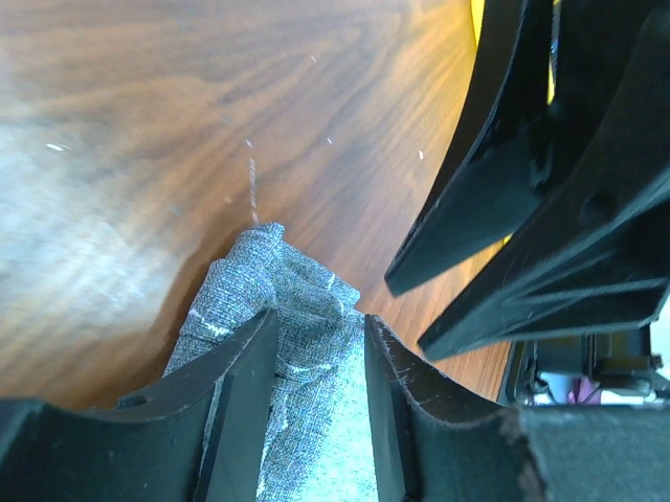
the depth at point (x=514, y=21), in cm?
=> 11.8 cm.
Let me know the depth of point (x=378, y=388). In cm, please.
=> 9.6 cm.
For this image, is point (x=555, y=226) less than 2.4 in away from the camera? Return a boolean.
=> False
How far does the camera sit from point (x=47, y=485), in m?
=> 0.036 m.
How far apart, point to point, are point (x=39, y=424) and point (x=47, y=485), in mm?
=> 6 mm.
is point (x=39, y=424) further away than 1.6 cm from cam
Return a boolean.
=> True
